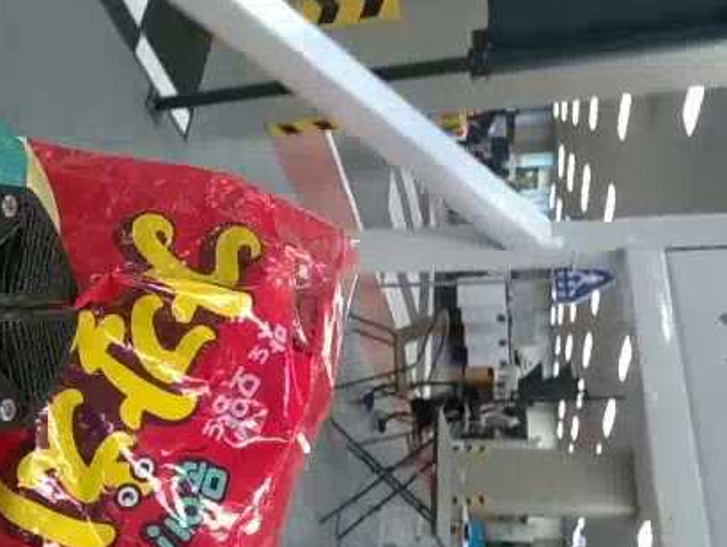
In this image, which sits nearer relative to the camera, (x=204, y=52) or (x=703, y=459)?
(x=703, y=459)

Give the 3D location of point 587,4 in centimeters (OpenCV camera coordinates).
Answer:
(58.4, -70.5, 190.2)

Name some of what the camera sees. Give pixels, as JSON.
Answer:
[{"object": "Jagalchi bag", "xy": [188, 414]}]

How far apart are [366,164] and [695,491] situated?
471.0 cm

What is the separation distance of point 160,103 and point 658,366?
2.398m

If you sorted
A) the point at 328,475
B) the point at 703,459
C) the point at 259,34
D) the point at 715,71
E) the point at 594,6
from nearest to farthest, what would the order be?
the point at 259,34
the point at 703,459
the point at 594,6
the point at 715,71
the point at 328,475

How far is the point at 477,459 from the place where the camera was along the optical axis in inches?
242.08

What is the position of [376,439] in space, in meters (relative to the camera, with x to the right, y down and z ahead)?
(0.087, 1.167, 4.879)

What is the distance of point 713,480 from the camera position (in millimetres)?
233

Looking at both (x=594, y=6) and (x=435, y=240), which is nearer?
(x=435, y=240)

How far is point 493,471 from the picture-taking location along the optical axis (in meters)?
6.091

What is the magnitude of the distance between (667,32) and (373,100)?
6.100 feet

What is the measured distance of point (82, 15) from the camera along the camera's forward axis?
205.6 cm

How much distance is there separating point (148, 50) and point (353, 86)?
7.962 feet

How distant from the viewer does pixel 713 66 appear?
9.336 feet

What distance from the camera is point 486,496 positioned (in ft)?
19.688

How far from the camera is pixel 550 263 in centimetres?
29.6

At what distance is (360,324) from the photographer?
489.8cm
